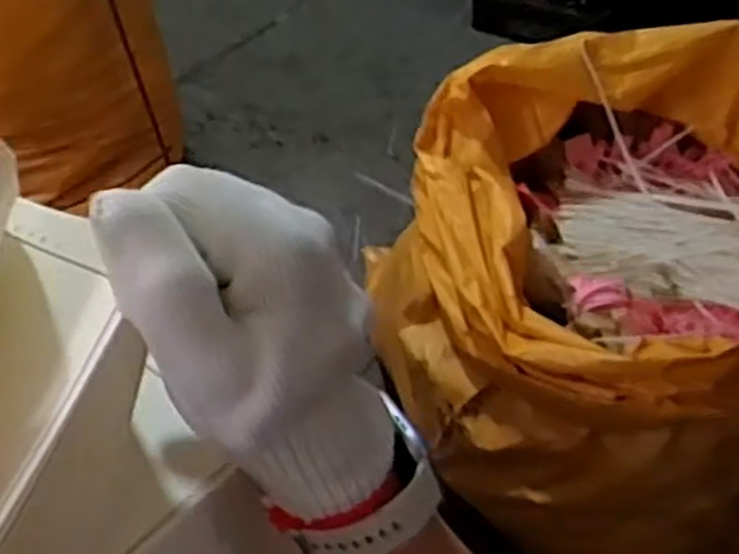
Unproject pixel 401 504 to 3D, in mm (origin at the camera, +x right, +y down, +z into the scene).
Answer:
(11, 79, 310)

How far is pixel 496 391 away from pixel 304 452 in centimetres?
100.4

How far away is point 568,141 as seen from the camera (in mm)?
1401

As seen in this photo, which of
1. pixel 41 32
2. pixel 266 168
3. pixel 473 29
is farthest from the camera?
pixel 473 29

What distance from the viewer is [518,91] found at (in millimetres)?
1315

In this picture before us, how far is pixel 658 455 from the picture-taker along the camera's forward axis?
1.165 m

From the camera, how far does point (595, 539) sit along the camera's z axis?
132.4 centimetres

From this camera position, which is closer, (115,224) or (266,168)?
(115,224)

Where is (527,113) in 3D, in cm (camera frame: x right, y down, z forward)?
(22.9, -23.7, 132.8)

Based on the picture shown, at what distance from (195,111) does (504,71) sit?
4.179ft

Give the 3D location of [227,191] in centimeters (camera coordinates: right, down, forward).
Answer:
(-4.2, -2.5, 27.0)

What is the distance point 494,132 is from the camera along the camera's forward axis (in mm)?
1336

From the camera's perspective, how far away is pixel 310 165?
6.798 ft

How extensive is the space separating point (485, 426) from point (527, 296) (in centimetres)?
19.4

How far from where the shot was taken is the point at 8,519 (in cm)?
25.5

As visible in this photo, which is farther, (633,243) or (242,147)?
(242,147)

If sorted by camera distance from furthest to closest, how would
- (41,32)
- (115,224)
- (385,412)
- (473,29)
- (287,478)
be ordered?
1. (473,29)
2. (41,32)
3. (385,412)
4. (287,478)
5. (115,224)

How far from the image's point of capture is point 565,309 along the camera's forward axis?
3.976 feet

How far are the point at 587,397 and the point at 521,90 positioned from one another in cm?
45.7

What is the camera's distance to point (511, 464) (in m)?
1.287

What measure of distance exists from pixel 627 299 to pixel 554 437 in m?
0.210

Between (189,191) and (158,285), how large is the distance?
0.104 feet

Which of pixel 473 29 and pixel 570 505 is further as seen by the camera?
pixel 473 29
